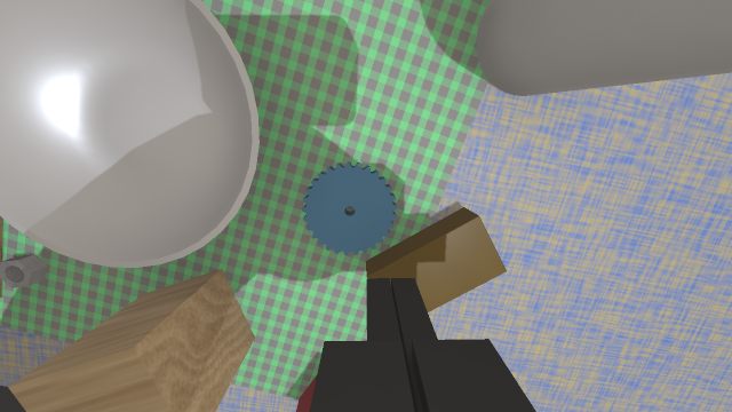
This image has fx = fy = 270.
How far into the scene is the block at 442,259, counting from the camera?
14.2 cm

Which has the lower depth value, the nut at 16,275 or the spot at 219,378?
The spot at 219,378

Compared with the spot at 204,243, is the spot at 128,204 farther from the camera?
Yes

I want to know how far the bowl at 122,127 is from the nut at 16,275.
11.1 cm

